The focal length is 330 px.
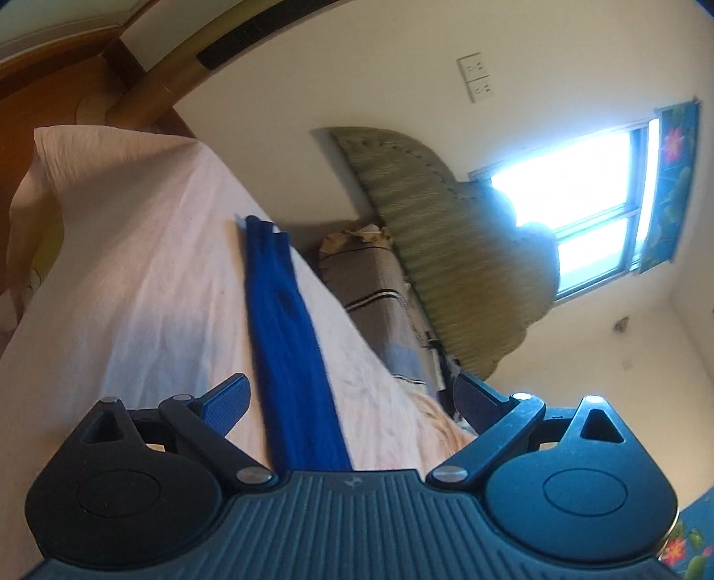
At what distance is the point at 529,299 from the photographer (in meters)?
1.698

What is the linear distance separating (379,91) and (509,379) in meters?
2.317

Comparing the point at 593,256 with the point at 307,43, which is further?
the point at 593,256

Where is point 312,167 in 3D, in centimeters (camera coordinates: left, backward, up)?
(13.4, -109.6, 44.9)

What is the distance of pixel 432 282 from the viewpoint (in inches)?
59.65

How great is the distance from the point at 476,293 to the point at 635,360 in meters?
1.816

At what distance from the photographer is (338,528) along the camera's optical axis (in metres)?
0.046

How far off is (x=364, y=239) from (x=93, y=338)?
1101 millimetres

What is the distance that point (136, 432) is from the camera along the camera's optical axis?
0.226ft

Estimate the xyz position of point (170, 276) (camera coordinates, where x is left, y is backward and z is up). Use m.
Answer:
(0.093, -0.154, 0.010)

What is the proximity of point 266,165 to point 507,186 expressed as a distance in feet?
3.208

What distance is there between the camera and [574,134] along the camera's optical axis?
1.041 m

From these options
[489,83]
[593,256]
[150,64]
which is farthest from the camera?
[593,256]

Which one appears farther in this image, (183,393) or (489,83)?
(489,83)

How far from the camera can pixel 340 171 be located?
3.669ft

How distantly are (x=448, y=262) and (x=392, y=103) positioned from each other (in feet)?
2.428

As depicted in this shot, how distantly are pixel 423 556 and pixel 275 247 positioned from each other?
25.4cm

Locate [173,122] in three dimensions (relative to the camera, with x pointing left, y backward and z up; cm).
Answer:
(59.1, -88.6, 57.8)

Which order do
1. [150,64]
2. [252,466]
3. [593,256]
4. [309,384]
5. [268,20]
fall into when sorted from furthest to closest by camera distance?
[593,256]
[150,64]
[268,20]
[309,384]
[252,466]

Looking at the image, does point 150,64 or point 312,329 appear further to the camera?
point 150,64

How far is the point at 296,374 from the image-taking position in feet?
0.761

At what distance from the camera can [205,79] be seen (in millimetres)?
648

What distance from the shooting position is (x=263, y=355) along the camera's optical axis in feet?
0.672
